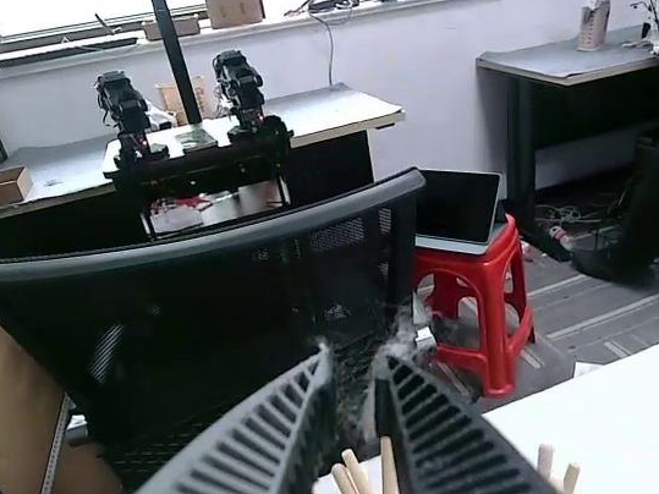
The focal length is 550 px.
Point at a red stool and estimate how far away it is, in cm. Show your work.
Pixel: (461, 275)
Edges: (465, 254), (505, 394)
Apparent size = √((505 − 465)² + (394 − 254)²) = 146 px
Real size ≈ 39.7 cm
Depth = focal length × real size / apparent size = 550 × 39.7 / 146 = 149.6 cm
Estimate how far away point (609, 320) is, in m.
1.708
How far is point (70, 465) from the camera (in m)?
1.117
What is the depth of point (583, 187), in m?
2.462
